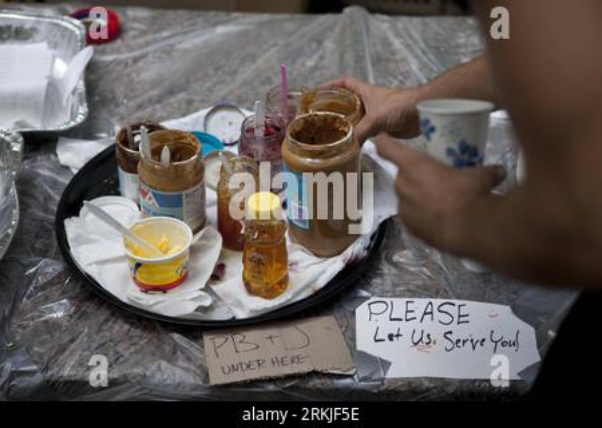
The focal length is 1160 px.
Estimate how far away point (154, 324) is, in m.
1.43
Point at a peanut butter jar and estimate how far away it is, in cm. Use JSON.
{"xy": [324, 187], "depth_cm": 143.2}
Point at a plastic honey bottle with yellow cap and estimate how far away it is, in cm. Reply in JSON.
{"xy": [265, 246], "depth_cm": 142.3}
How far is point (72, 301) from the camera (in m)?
1.46
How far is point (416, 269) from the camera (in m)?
1.51
